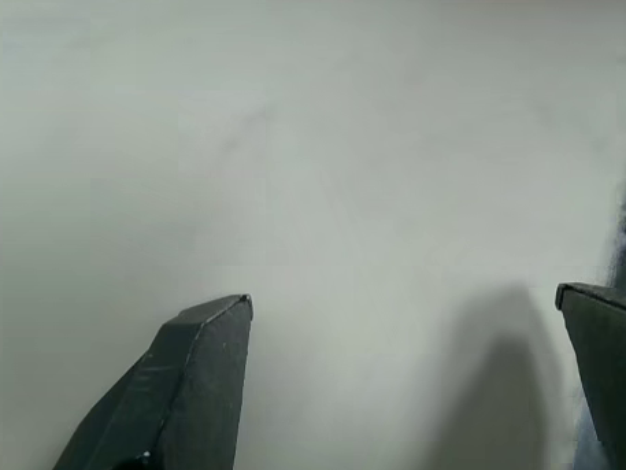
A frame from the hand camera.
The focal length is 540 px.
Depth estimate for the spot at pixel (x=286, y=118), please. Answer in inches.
5 in
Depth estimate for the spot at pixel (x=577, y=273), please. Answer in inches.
5 in
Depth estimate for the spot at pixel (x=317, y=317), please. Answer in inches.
4 in
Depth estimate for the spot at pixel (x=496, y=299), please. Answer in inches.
5 in
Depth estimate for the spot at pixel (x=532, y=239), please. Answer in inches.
5 in
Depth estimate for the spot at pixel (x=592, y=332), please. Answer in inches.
3 in
